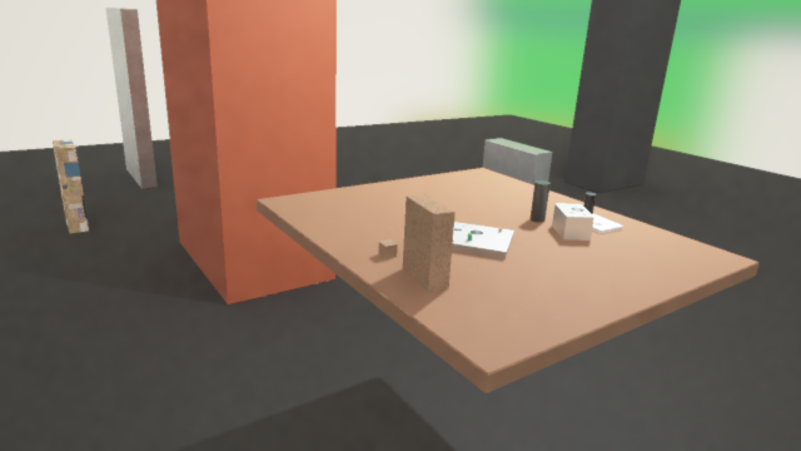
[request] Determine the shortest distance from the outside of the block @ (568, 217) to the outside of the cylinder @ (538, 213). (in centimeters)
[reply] 2 centimetres
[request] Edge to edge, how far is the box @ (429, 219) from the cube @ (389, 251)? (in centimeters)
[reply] 5 centimetres
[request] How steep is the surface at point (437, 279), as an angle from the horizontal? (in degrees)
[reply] 90 deg
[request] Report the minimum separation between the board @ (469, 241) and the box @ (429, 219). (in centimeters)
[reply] 9 centimetres
